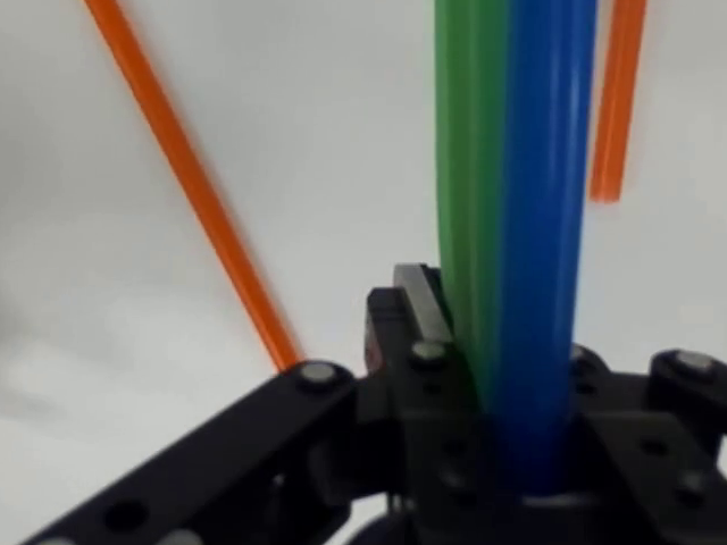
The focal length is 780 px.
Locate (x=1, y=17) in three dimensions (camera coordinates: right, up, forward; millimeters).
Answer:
(-105, 74, 213)

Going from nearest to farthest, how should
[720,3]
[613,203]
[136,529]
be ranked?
[136,529], [720,3], [613,203]

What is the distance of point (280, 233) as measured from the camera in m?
0.245

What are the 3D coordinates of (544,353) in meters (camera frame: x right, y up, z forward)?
(0.024, -0.011, 0.109)

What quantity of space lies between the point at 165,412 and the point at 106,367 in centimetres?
2.7

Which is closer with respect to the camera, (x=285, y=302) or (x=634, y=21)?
(x=634, y=21)

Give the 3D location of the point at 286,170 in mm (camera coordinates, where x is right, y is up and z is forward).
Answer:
(-24, 31, 234)

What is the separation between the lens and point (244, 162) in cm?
23.3

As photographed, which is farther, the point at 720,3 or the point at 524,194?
the point at 720,3

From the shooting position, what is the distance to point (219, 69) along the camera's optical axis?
0.720 ft

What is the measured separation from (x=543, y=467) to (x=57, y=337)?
0.656 ft

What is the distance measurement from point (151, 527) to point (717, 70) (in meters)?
0.196

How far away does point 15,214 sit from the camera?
0.795ft

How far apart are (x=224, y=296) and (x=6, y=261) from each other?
0.074 m

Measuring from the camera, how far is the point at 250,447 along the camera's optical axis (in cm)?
10.4

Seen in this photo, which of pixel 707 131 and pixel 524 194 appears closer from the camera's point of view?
pixel 524 194

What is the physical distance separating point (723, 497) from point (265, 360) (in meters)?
0.190

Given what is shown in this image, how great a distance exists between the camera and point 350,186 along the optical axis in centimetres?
23.7

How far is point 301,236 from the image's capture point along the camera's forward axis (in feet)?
0.804

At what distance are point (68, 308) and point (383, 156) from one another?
0.120 m

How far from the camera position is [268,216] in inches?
9.52

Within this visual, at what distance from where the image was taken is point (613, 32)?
0.695ft

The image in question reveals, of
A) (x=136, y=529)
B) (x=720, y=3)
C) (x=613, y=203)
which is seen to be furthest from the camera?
(x=613, y=203)
